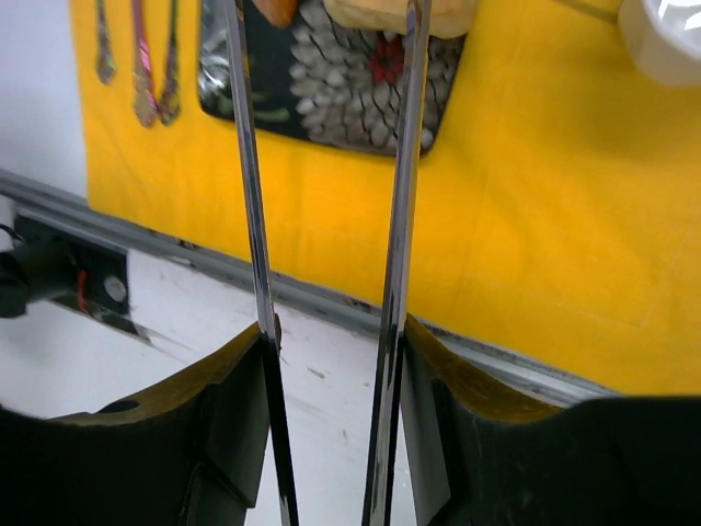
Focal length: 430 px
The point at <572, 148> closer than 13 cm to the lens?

no

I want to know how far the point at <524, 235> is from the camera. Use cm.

I'd say 27.3 cm.

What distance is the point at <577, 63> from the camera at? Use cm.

Maybe 23.6 cm.

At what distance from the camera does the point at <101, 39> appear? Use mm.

About 384 mm.

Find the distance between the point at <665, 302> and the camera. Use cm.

I'd say 25.0 cm.

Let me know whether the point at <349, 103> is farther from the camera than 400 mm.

no

